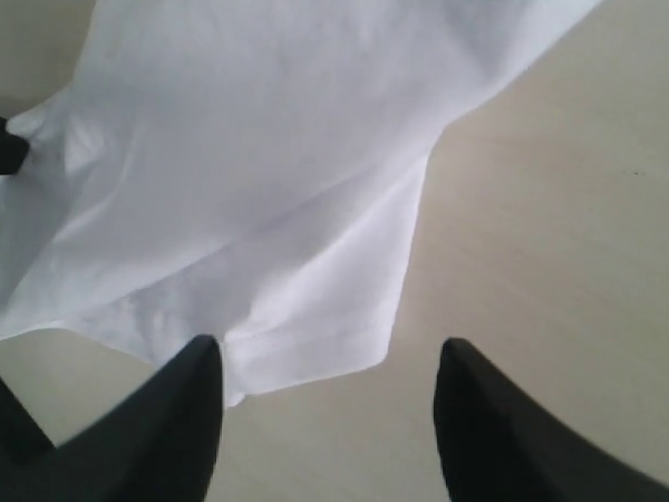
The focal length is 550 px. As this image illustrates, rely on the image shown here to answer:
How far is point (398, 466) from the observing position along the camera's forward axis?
0.613 feet

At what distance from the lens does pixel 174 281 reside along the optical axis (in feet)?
0.723

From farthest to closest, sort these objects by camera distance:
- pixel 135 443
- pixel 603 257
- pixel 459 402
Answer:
pixel 603 257 > pixel 459 402 > pixel 135 443

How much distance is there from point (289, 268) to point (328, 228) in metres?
0.021

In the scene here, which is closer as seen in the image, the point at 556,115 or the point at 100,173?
the point at 556,115

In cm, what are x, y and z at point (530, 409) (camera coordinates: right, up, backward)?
(3.1, -2.5, -9.0)

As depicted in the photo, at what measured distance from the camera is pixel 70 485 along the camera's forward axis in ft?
0.212

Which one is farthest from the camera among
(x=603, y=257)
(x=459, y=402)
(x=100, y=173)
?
(x=100, y=173)

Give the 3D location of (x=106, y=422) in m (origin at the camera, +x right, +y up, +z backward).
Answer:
(-0.033, -0.025, -0.081)

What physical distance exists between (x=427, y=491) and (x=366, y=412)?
0.031 metres

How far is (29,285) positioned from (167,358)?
65 mm

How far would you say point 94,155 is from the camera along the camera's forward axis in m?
0.234

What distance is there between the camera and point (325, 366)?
196mm

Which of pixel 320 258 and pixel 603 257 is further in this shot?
pixel 320 258

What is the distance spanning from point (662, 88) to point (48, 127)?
0.259 m

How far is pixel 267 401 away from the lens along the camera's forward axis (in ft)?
0.703

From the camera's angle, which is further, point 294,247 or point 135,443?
point 294,247

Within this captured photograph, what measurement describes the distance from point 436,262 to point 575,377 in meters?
0.050

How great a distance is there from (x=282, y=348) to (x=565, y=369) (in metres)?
0.094

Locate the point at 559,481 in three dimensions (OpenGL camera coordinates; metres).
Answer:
(0.028, -0.029, -0.070)

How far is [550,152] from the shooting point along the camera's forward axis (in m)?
0.151

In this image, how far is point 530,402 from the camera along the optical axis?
93 millimetres

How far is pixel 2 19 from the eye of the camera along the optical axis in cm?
28.2
